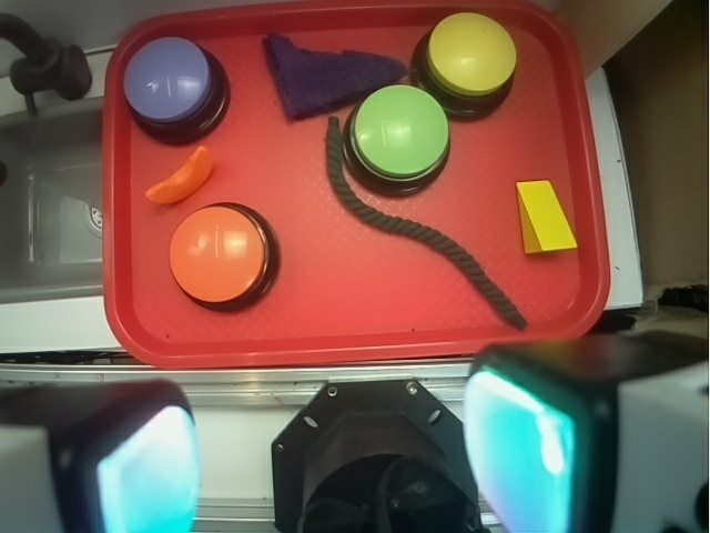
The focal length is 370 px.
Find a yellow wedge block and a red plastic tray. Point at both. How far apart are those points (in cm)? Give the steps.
Yellow wedge block: pixel (544, 217), depth ≈ 29.5 cm
Red plastic tray: pixel (334, 323), depth ≈ 30.7 cm
Gap across the image ≈ 19.4 cm
Depth gap = 30.7 − 29.5 = 1.2 cm
Straight-line distance = √(gap across the image² + depth gap²) = √(19.4² + 1.2²) = 19.4 cm
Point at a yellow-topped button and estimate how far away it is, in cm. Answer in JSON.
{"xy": [472, 53], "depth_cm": 27.6}
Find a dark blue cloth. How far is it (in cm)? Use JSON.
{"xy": [322, 73], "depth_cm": 30.5}
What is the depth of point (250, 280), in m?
0.280
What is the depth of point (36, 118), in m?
0.338
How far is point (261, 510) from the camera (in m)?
0.307
